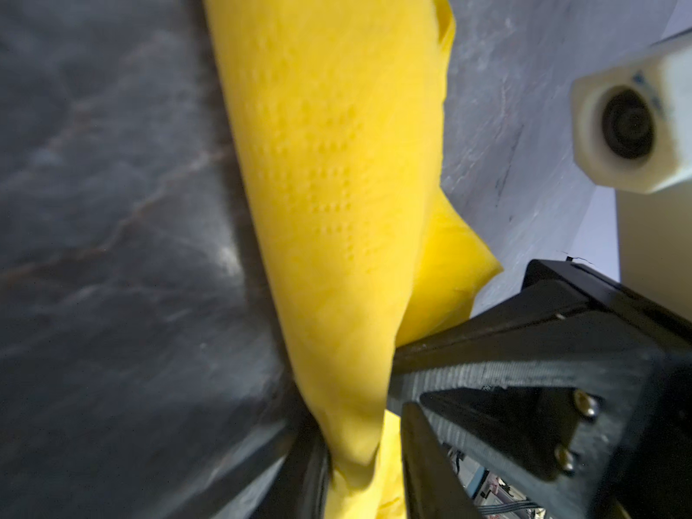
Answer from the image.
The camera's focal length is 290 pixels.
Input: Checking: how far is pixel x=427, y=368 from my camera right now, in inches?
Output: 3.8 inches.
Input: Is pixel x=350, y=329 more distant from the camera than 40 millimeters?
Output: Yes.
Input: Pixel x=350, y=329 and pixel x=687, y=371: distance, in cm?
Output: 9.0 centimeters.
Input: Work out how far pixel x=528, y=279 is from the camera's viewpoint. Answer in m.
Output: 0.137 meters.
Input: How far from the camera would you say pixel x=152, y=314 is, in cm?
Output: 4.9 centimeters.
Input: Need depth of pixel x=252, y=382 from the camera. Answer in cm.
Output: 7.1 centimeters.
